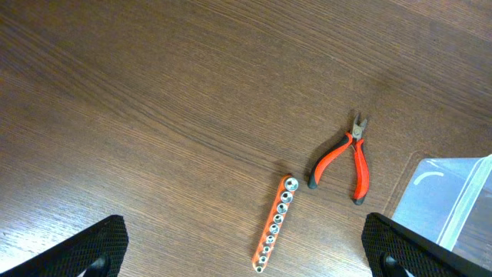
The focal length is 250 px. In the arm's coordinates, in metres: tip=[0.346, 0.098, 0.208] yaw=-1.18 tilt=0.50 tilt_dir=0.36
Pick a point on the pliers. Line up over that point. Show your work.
Pliers: pixel (352, 137)
Going straight down, the gripper lands at: (242, 174)
Error right in the picture: about 0.137 m
Error up in the picture: about 0.049 m
Picture right, in the arm's axes = (cos(yaw), sin(yaw)) = (cos(-1.18), sin(-1.18)) = (0.381, -0.925)
Picture up, in the arm's axes = (-sin(yaw), cos(yaw)) = (0.925, 0.381)
Move = error right * picture right + error up * picture up = 0.137 * (0.381, -0.925) + 0.049 * (0.925, 0.381) = (0.098, -0.108) m
Target = tip + move = (0.346, 0.098) + (0.098, -0.108) = (0.444, -0.010) m
Distance to move = sqrt(0.098^2 + (-0.108)^2) = 0.146 m
Lined up already (within 0.02 m)? 0.146 >= 0.02, so no
